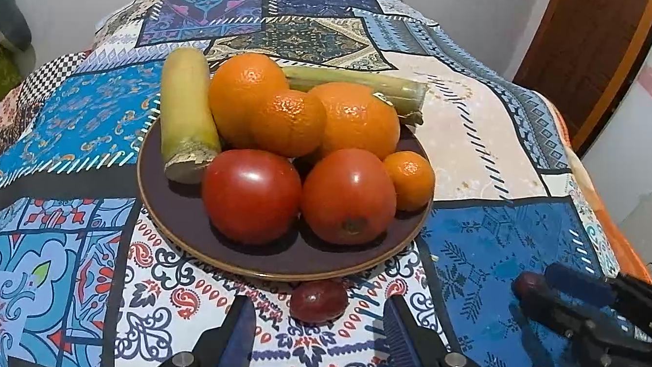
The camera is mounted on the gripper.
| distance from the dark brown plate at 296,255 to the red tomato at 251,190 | 42 millimeters |
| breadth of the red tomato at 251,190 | 45 millimeters |
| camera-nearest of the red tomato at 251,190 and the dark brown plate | the red tomato |
